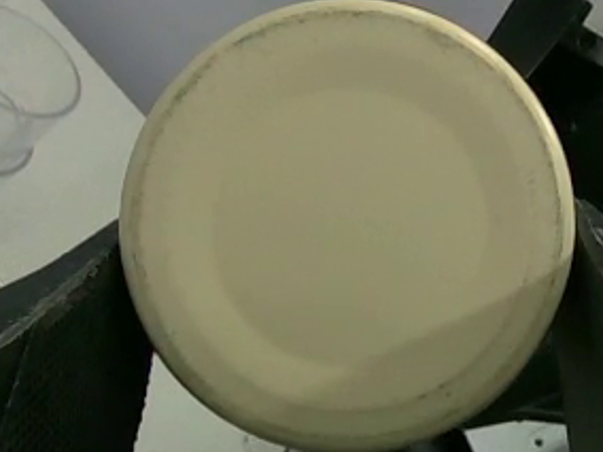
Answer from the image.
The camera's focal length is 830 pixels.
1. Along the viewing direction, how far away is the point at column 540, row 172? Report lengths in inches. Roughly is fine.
4 inches
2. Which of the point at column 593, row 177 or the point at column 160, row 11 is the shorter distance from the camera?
The point at column 593, row 177
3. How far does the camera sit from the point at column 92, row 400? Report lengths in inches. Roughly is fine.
4 inches
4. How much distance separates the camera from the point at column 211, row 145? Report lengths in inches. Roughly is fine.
5 inches
